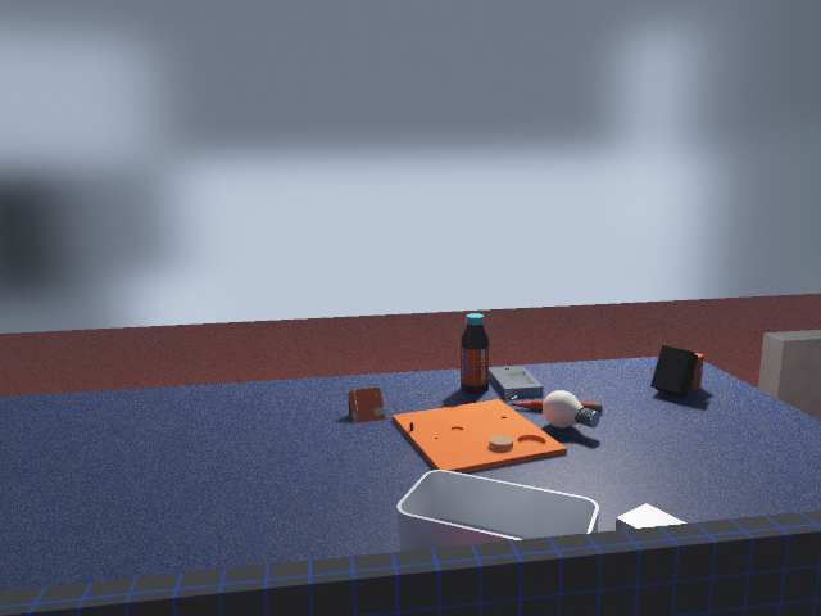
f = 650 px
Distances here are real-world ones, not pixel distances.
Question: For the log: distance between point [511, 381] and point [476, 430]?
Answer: 204 mm

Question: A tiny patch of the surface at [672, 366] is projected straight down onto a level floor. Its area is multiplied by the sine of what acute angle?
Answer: 28°

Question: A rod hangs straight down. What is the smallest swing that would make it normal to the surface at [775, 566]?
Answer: 90°

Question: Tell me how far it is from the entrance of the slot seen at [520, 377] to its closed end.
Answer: 5 mm

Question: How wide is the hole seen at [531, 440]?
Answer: 40 mm

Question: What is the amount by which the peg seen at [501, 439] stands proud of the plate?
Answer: 9 mm

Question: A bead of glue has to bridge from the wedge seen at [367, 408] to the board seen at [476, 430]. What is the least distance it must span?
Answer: 11 mm

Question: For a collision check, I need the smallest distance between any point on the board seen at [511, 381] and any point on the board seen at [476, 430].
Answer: 27 mm

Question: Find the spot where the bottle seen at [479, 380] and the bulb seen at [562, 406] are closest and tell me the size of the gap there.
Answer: 153 mm

